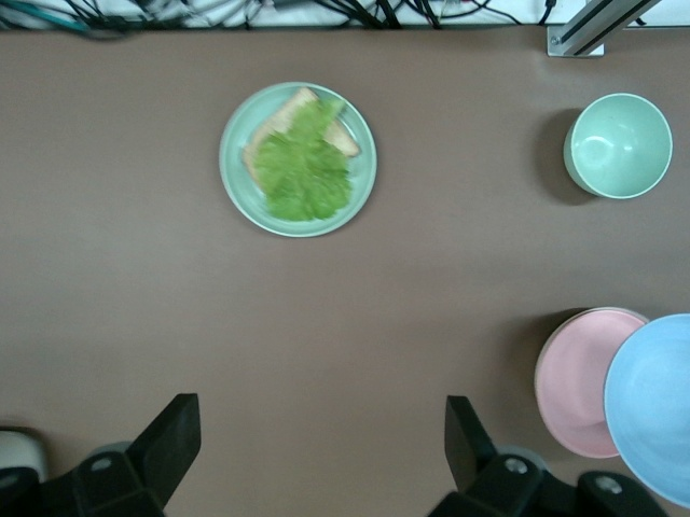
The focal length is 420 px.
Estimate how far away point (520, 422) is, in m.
0.58
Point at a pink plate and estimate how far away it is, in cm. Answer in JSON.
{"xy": [578, 352], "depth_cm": 55.4}
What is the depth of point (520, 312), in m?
0.58
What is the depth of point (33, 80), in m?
0.54
